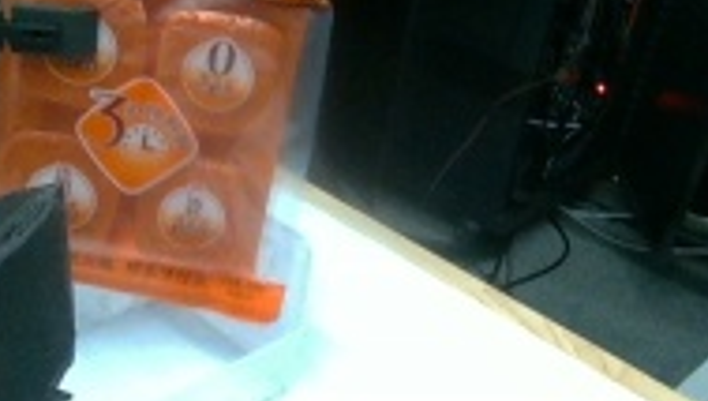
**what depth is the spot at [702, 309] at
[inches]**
72.9 in

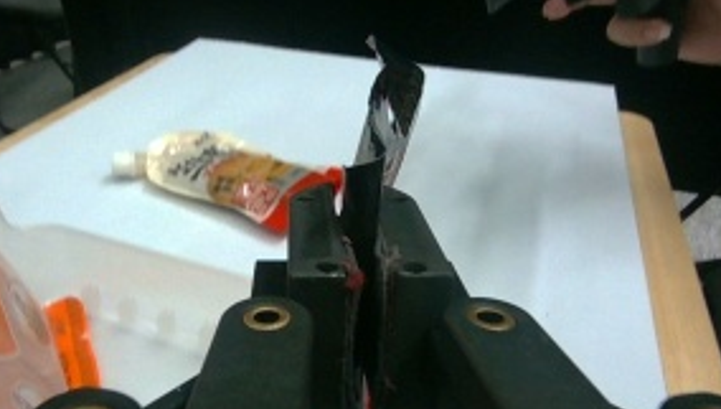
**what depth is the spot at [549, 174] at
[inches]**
18.1 in

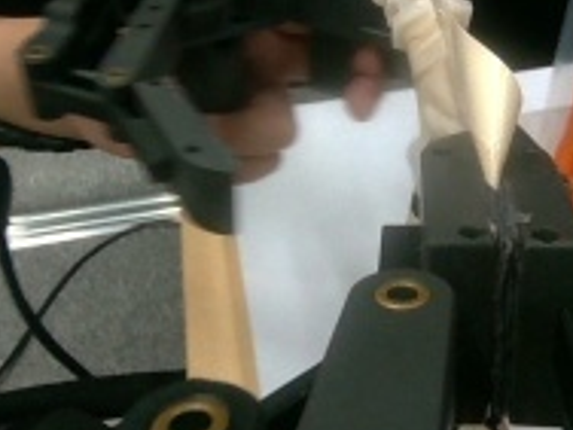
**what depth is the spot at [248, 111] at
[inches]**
10.1 in

